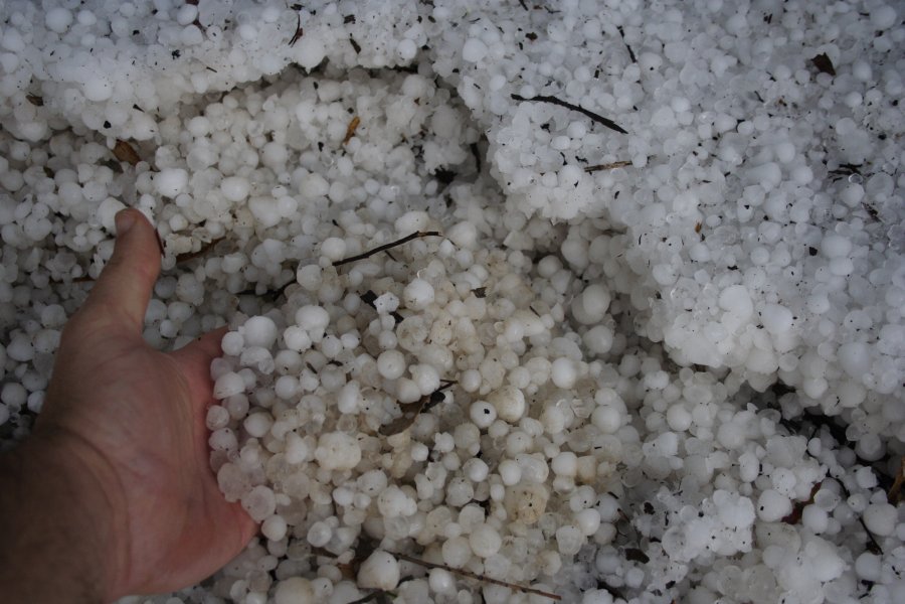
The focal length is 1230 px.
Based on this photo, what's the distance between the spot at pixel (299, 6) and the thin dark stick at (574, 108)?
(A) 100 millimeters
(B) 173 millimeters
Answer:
B
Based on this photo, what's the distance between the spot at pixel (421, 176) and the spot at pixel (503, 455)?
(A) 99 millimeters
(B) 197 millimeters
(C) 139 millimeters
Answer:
B
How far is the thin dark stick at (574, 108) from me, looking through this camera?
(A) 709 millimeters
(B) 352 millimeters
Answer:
A
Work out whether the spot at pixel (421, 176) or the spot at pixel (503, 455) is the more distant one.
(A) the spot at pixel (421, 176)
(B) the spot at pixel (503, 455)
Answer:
A
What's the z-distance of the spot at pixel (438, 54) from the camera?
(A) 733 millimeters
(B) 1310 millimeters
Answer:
A
